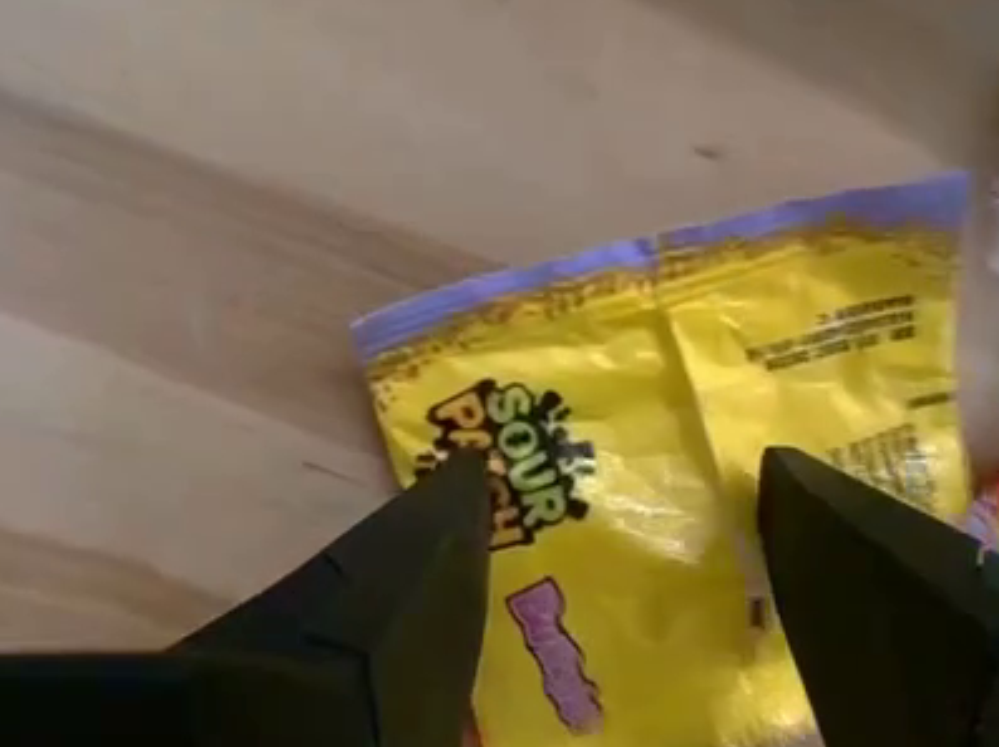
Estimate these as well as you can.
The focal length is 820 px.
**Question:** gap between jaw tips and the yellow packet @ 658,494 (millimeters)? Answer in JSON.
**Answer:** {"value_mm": 3}

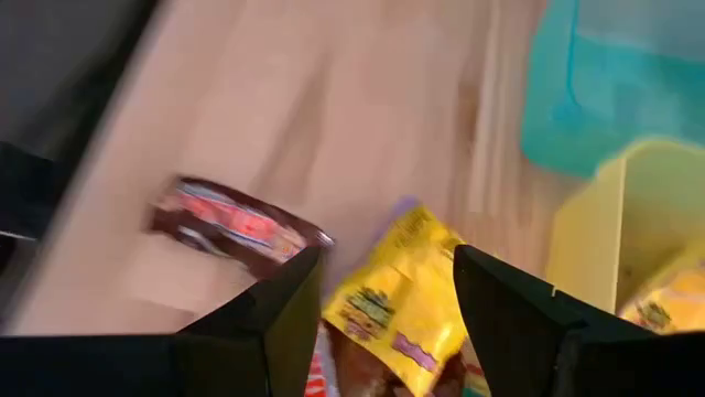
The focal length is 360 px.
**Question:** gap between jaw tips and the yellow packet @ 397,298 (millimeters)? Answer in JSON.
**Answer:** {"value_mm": 59}

